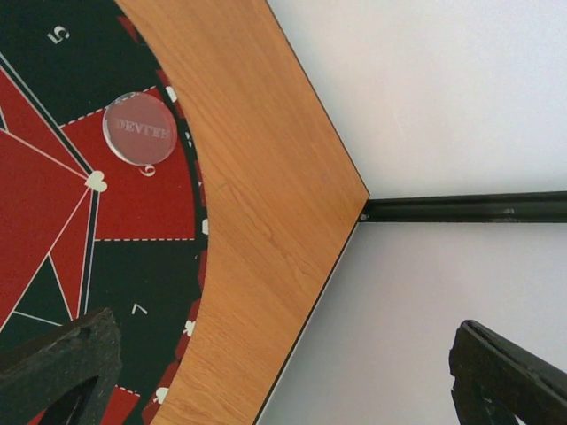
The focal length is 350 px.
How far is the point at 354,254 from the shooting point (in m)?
0.581

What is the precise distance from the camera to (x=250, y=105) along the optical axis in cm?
38.6

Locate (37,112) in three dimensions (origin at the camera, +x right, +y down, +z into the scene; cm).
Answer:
(-17.3, -6.9, 24.1)

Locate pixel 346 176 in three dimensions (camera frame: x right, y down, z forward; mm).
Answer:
(96, -52, 523)

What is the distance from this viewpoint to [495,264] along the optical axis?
1.431ft

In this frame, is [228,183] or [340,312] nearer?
[228,183]

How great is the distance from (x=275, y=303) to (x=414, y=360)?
176 millimetres

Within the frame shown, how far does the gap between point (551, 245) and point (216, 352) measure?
0.409 meters

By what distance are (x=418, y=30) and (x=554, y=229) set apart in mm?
296

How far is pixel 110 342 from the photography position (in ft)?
0.303

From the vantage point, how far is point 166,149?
303 millimetres

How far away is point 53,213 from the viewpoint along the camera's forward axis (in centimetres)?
24.6

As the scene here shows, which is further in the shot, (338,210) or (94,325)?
(338,210)

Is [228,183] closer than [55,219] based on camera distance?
No

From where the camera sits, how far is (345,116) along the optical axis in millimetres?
502

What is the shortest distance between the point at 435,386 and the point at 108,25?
468mm

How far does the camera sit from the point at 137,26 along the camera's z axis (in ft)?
0.972
